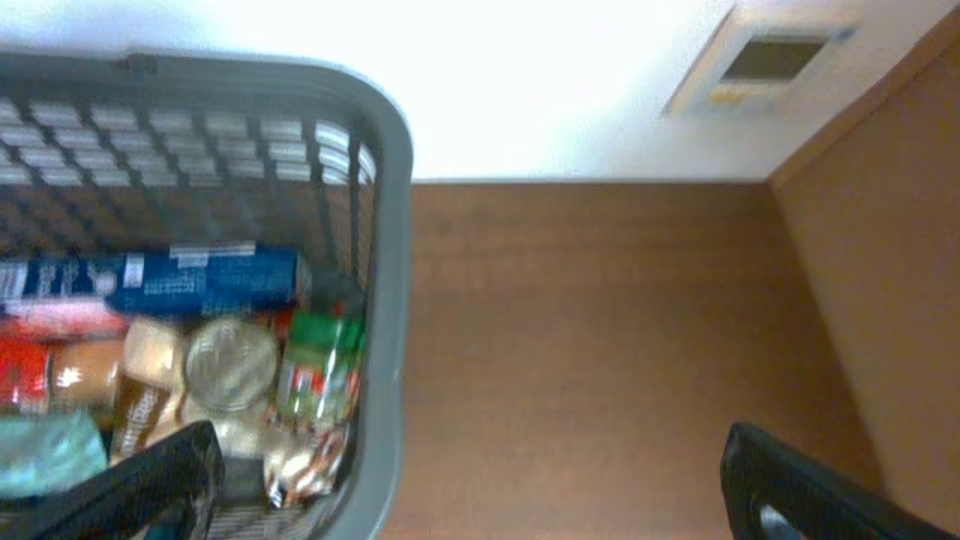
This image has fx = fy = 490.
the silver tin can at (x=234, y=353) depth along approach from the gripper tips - 0.26 m
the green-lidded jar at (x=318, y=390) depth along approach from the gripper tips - 0.25 m
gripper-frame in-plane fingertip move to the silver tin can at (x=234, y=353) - left by 0.20 m; down by 0.16 m
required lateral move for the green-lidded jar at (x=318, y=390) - left
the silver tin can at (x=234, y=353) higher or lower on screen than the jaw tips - higher
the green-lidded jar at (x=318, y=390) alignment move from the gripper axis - left by 0.13 m; down by 0.18 m
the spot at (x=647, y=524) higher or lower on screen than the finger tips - lower
